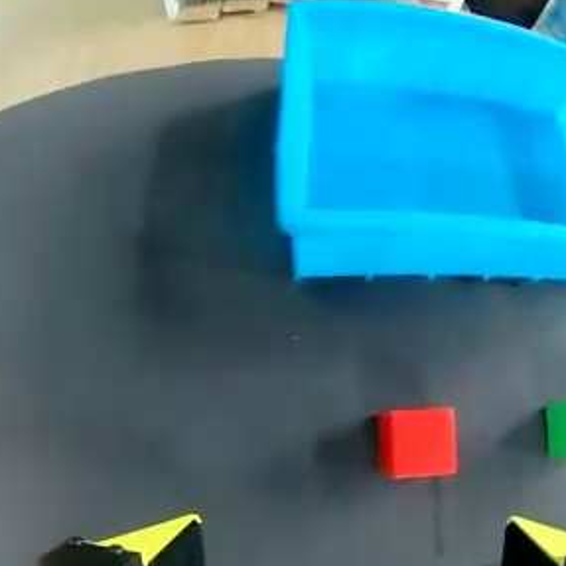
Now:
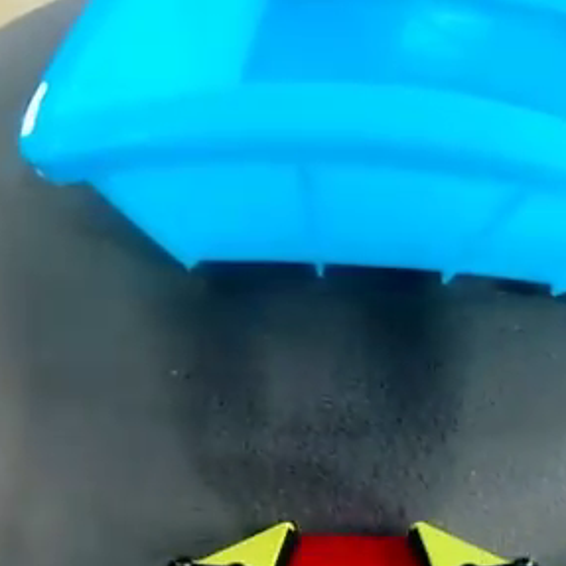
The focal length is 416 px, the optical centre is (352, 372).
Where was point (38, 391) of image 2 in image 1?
[196, 361]
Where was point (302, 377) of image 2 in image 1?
[366, 333]
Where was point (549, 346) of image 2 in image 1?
[487, 306]
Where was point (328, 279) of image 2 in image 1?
[372, 281]
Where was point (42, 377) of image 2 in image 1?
[198, 352]
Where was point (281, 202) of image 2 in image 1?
[371, 247]
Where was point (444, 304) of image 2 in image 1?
[431, 291]
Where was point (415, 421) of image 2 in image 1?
[425, 349]
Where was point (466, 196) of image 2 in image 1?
[445, 242]
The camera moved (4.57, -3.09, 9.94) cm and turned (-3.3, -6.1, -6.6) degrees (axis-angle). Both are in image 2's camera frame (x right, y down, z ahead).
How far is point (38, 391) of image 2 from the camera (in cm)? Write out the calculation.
Same point in image 1: (196, 361)
Lens distortion: too large to triangulate
Estimated depth ≈ 10.6 cm
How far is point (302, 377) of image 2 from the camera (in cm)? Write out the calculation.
Same point in image 1: (366, 333)
Lens distortion: small
Corrected for the turn = (366, 333) rotated by (3.3, 6.1, 6.6) degrees = (417, 313)
Parallax in x = 417 - 302 = 115 px
Pixels from centre = 417 - 352 = 65 px
Depth = (focal length · move right - pixels from centre · move ahead) / parallax = (416 · 4.57 - 65 · 9.94) / 115 = (1901.12 - 646.1) / 115 = 1255.02 / 115 = 10.9 cm
